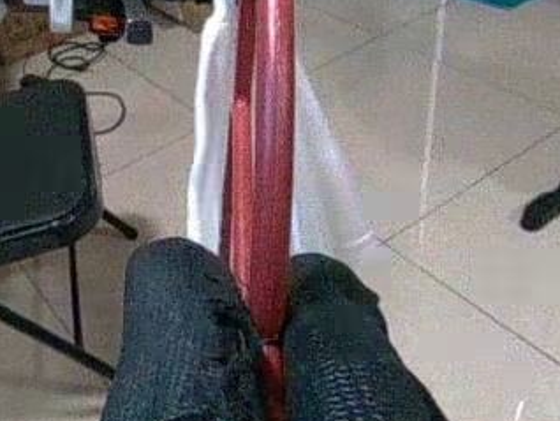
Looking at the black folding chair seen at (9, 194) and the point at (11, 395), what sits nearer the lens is the black folding chair seen at (9, 194).
